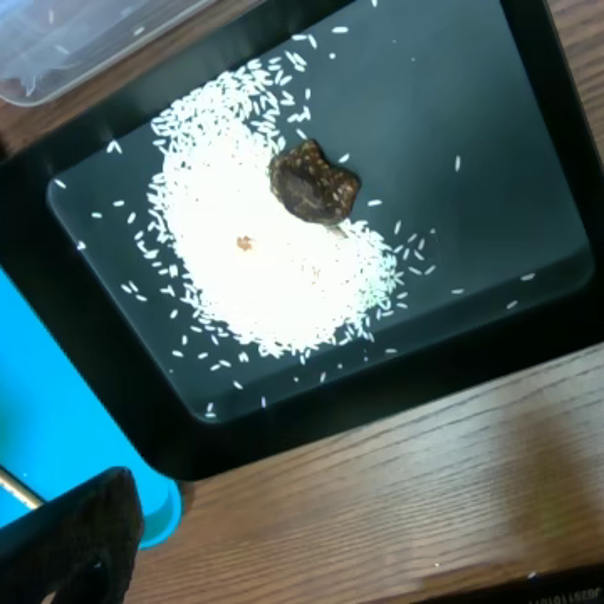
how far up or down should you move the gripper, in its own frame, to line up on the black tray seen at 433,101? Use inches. 2.0 inches up
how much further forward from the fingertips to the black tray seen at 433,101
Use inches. 7.5 inches
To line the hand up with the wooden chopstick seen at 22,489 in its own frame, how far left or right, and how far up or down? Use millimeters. 246 millimeters left and 202 millimeters down
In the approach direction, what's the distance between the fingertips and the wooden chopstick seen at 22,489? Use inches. 8.3 inches
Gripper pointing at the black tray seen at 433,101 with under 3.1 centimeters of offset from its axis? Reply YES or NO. NO
